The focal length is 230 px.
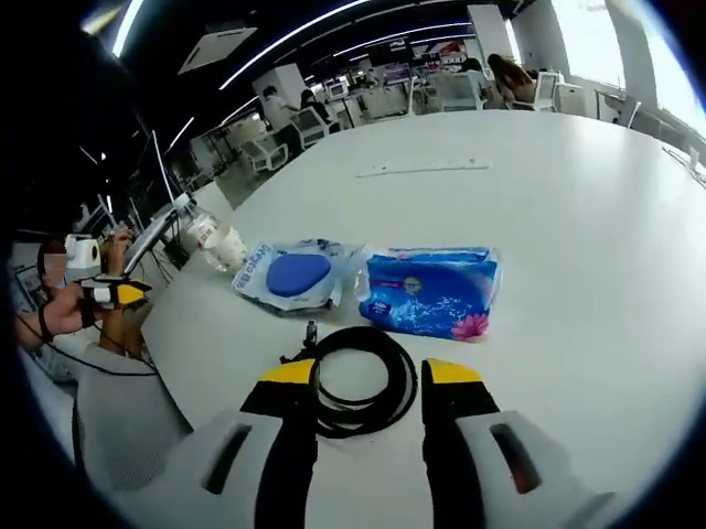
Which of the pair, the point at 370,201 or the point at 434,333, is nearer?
the point at 434,333

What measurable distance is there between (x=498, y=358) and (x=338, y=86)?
3880mm

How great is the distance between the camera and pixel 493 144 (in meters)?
0.443

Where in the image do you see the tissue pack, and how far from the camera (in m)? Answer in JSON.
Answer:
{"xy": [430, 292], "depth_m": 0.202}

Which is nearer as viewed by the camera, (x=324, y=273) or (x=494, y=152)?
(x=324, y=273)

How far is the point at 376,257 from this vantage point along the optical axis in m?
0.233

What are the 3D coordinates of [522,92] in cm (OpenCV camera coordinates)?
(144.2, -150.7, 133.1)

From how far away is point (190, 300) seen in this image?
384 millimetres

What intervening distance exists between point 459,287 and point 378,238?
6.19 inches

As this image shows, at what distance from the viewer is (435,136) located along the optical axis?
0.581m

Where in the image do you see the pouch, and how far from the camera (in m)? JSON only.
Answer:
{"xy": [296, 276], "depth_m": 0.306}

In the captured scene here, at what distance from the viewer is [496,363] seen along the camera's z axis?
15.5 cm

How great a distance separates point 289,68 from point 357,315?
5.543m

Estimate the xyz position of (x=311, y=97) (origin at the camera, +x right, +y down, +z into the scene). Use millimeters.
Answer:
(-696, -2172, 2566)

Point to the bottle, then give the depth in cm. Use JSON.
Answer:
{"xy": [207, 231], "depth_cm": 35.5}

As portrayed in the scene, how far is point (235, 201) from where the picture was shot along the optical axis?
134.73 inches

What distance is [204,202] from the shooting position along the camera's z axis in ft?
5.455

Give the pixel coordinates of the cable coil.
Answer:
[364,331]

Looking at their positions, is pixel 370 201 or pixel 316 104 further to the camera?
pixel 316 104

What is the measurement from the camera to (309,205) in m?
0.483

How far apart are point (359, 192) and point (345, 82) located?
11.565 feet
